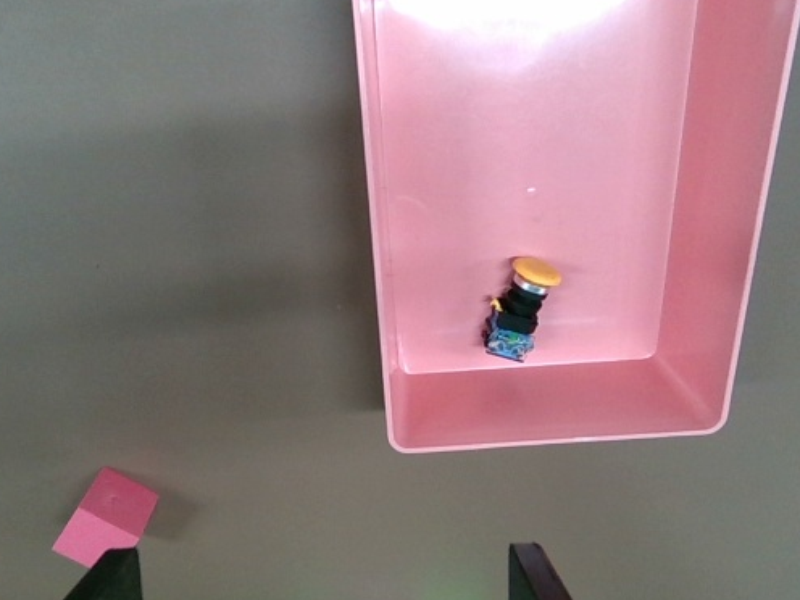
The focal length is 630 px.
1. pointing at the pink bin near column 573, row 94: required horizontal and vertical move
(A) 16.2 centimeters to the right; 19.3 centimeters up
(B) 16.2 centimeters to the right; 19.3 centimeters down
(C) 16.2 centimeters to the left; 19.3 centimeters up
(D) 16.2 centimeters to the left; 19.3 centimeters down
A
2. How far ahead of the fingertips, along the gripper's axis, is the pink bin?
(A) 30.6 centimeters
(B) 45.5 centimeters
A
